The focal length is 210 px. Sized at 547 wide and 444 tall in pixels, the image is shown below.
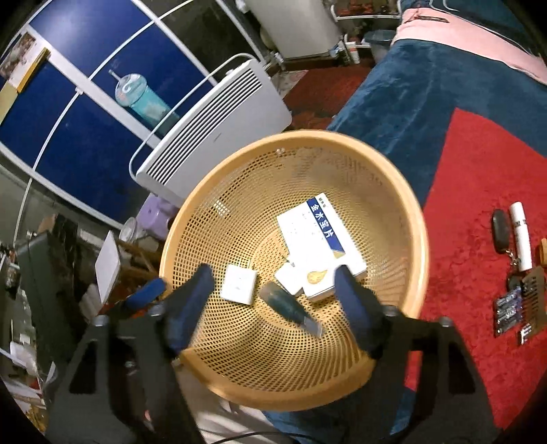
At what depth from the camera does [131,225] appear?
118.7 cm

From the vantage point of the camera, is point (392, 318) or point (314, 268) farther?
point (314, 268)

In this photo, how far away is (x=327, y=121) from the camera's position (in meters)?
1.031

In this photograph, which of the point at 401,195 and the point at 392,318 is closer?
the point at 392,318

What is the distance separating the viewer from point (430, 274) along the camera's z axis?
0.575ft

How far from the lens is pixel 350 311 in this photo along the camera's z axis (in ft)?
0.291

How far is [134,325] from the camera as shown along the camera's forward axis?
6.6 centimetres

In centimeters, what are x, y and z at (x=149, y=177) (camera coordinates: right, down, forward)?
(-50.7, -17.1, 77.7)

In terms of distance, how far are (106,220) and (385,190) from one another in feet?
5.251

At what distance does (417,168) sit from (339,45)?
5.007 feet

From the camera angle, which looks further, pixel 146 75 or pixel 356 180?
pixel 146 75

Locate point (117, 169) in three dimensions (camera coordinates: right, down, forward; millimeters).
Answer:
(-1017, -325, 1113)

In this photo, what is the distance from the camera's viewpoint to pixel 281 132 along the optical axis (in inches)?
41.67

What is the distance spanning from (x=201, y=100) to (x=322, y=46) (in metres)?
1.066

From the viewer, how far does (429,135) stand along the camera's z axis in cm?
23.8

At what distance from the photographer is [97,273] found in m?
0.790

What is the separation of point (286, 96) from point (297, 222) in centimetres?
141.0

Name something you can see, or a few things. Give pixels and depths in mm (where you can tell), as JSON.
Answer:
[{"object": "white charger plug", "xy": [239, 285], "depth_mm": 256}, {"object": "wooden comb", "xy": [531, 283]}, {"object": "black key fob", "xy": [501, 230]}, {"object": "red blanket", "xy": [479, 191]}, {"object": "white tube", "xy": [521, 235]}, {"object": "smaller white adapter", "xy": [289, 278], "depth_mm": 235}]
